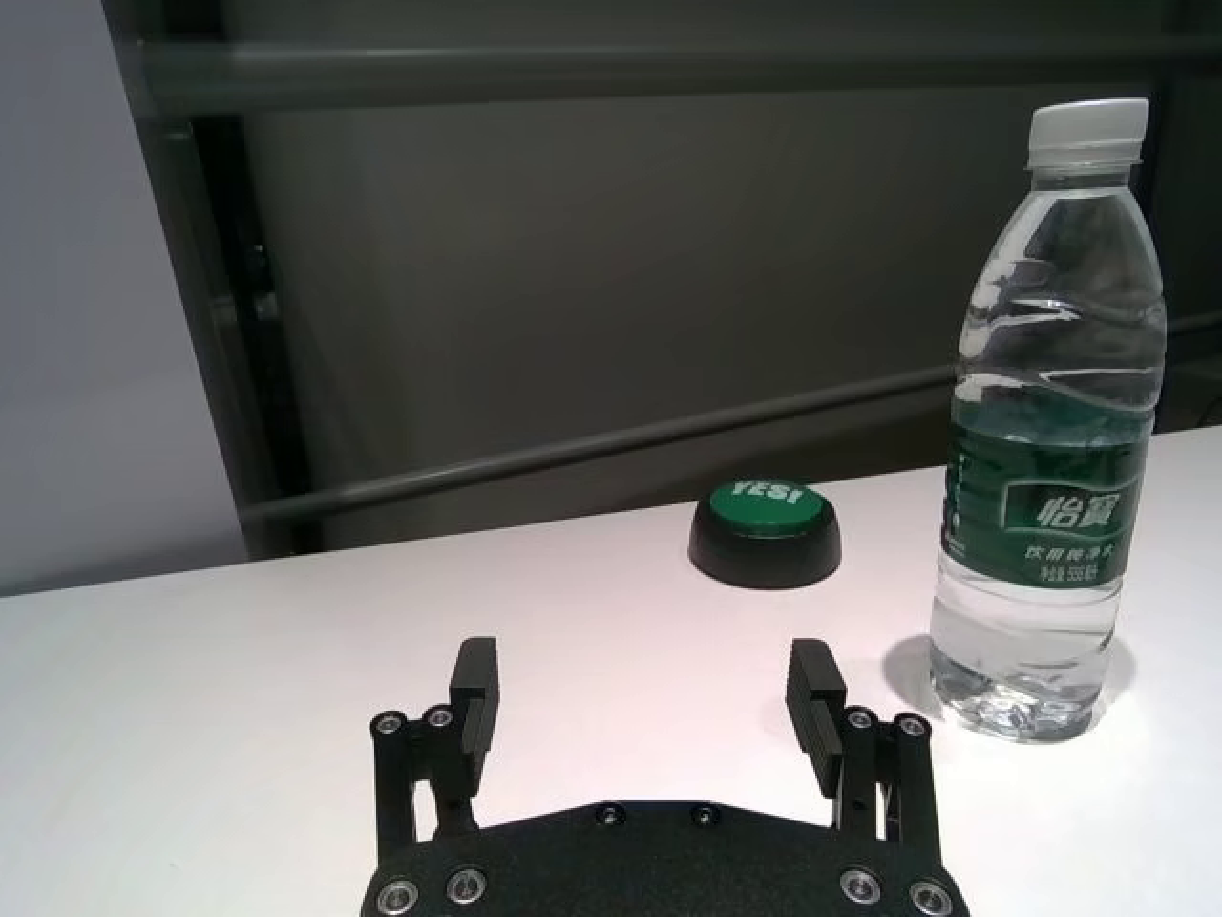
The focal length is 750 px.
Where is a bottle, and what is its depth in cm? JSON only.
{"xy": [1062, 342], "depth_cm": 23.9}
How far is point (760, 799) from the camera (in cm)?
26.3
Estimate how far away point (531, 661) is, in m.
0.349
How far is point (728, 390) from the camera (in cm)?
99.5
